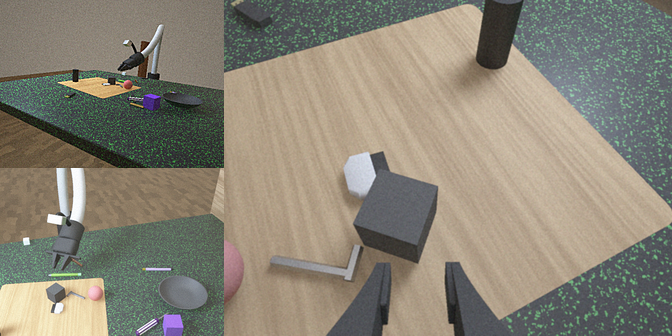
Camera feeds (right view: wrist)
* **the cube at (397,215) camera distance (centimetres):** 17.2
* **the USB stick at (252,13) camera depth (centimetres):** 30.5
* **camera distance the cylinder at (497,32) minus the hex key at (322,267) (centimetres):** 7.7
* **sensor-to-plug at (363,172) distance (centimetres):** 21.6
